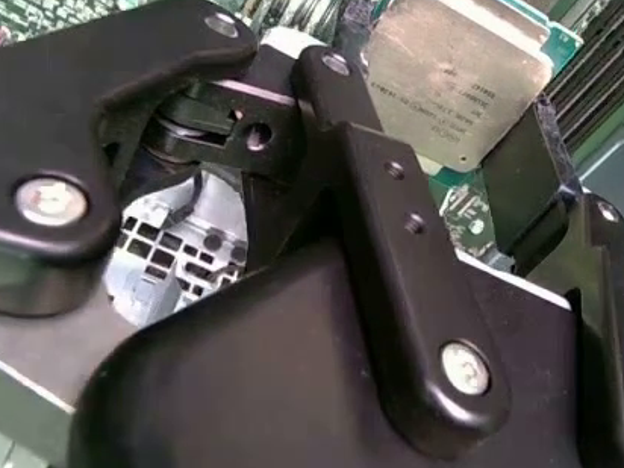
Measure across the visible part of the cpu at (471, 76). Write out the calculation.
Real size ~ 4.3 cm
Edges: (377, 19), (524, 109)
Size in pixels = sqrt((524 - 377)**2 + (109 - 19)**2) = 172 px
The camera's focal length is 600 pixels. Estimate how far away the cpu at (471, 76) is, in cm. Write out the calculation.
Distance from the camera = focal length * real size / size in pixels = 600 * 4.3 / 172 = 15.0 cm
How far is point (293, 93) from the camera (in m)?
0.112
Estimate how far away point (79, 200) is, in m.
0.064
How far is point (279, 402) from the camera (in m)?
0.061
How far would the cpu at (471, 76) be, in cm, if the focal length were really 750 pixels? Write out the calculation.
Distance from the camera = focal length * real size / size in pixels = 750 * 4.3 / 172 = 18.8 cm
